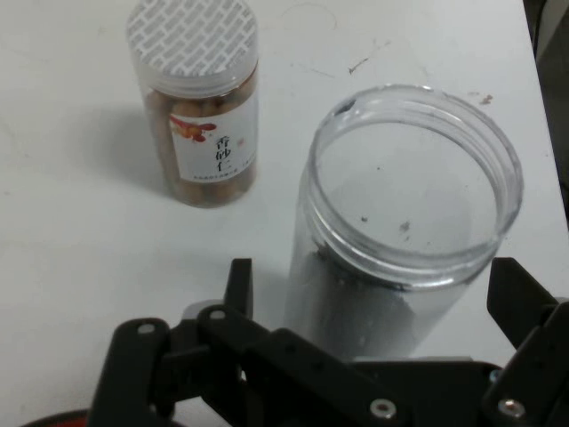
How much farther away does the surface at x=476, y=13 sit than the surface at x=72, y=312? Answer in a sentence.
The surface at x=476, y=13 is more remote from the camera than the surface at x=72, y=312 by 14.4 centimeters.
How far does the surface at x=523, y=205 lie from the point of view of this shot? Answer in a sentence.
The z-distance from the camera to the surface at x=523, y=205 is 35.8 centimeters.
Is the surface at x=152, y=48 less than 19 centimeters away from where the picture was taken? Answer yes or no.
no
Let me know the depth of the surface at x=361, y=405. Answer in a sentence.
The distance between the lens and the surface at x=361, y=405 is 9.4 centimeters.
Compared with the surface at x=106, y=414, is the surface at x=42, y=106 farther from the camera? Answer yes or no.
yes
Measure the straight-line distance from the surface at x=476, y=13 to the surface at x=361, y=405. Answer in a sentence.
From the surface at x=476, y=13 to the surface at x=361, y=405 it is 43.8 centimeters.
